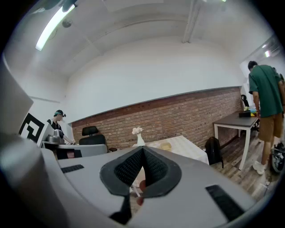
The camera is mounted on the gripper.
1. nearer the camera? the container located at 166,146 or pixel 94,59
container located at 166,146
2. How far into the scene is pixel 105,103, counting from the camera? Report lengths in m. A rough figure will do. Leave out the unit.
1.22
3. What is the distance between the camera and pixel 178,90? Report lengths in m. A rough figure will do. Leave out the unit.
1.05
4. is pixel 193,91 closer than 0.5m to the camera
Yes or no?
No.
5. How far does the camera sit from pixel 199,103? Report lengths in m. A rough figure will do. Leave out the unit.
1.11
